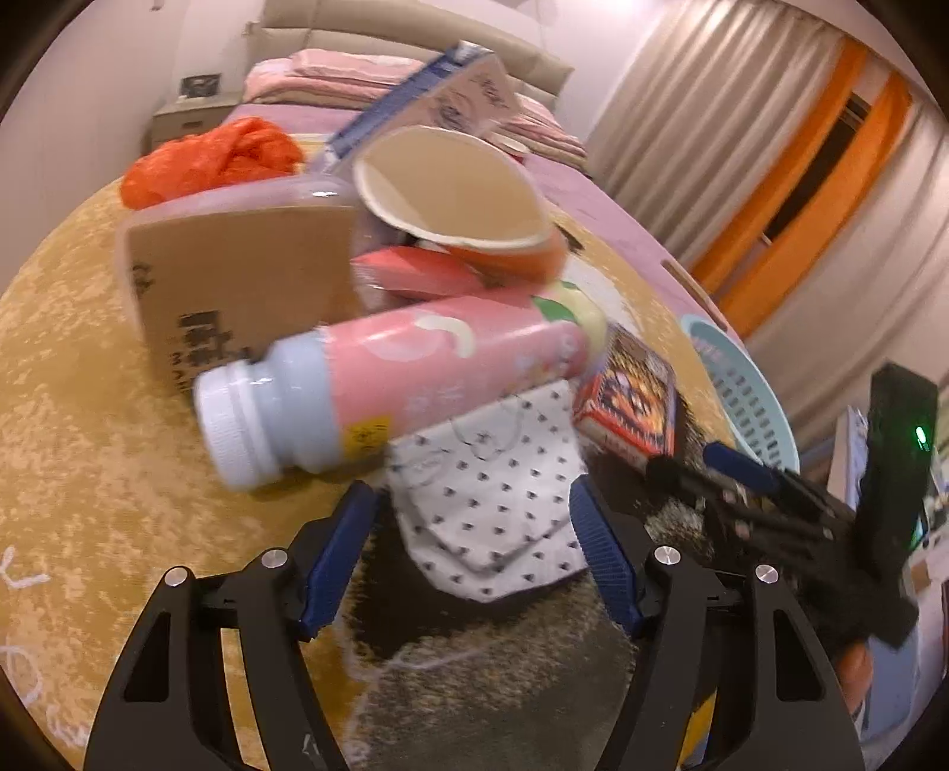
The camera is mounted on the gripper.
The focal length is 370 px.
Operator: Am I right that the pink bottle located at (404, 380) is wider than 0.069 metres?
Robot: No.
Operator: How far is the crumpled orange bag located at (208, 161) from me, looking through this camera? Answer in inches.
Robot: Approx. 5.1 inches.
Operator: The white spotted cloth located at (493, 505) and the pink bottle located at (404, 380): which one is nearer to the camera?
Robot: The pink bottle.
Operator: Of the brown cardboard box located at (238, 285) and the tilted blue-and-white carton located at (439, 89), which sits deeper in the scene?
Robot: The tilted blue-and-white carton.
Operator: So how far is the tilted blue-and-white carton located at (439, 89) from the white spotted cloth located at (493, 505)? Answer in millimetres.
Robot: Approx. 211 millimetres.
